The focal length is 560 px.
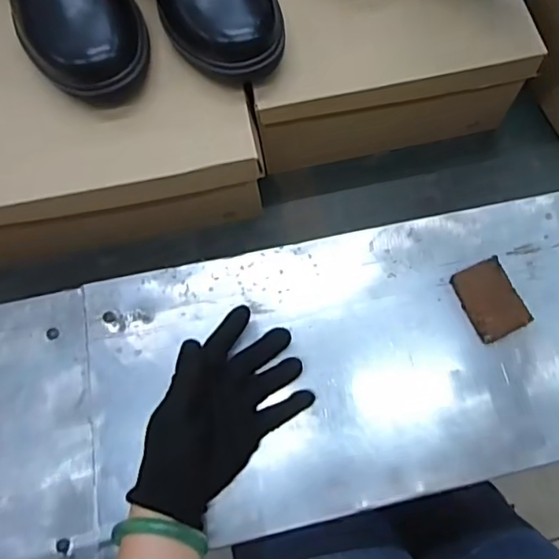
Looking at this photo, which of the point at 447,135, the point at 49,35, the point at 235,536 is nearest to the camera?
the point at 49,35

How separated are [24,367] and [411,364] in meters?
0.33

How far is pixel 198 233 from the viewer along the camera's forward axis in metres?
0.54

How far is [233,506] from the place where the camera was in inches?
18.81

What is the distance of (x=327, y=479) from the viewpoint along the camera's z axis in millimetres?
479

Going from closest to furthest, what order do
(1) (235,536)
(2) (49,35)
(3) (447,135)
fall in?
(2) (49,35) < (1) (235,536) < (3) (447,135)

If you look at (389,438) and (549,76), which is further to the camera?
(549,76)

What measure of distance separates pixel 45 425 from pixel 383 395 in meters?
0.28

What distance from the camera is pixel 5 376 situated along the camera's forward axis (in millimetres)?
518

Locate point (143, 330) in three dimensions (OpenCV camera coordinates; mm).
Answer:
(-116, 41, 517)

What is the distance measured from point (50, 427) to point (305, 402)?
0.695 feet

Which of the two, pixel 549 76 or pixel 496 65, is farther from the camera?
pixel 549 76

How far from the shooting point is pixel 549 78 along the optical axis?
550 millimetres

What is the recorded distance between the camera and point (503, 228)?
511 millimetres

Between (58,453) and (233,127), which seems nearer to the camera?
(233,127)

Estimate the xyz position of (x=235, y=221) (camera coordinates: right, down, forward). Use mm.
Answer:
(-39, -59, 547)

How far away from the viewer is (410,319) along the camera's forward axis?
1.644ft

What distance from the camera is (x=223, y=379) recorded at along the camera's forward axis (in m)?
0.46

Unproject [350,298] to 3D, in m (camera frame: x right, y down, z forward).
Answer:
(0.068, 0.015, 0.508)

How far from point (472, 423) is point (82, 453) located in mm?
323

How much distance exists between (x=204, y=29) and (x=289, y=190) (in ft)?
0.62

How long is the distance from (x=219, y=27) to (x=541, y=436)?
1.395ft

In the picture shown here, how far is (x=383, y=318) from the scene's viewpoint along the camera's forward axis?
50.2cm
